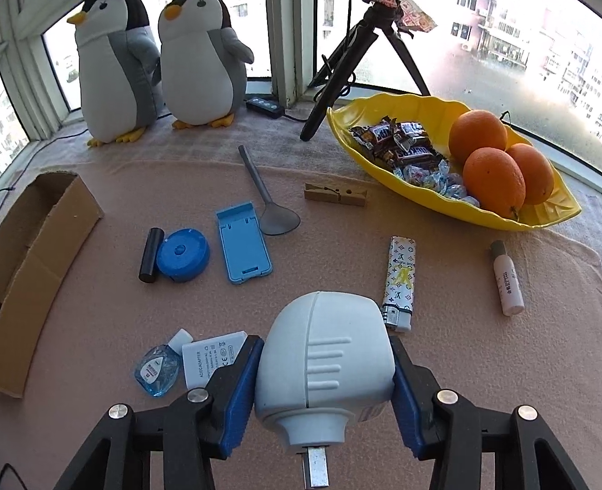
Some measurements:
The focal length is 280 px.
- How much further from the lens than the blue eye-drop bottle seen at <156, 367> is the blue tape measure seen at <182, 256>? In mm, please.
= 60
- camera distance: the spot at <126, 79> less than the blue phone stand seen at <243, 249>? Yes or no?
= No
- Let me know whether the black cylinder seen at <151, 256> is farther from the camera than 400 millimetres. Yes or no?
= No
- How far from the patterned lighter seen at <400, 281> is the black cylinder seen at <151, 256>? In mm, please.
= 216
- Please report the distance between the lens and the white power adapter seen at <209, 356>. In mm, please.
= 169
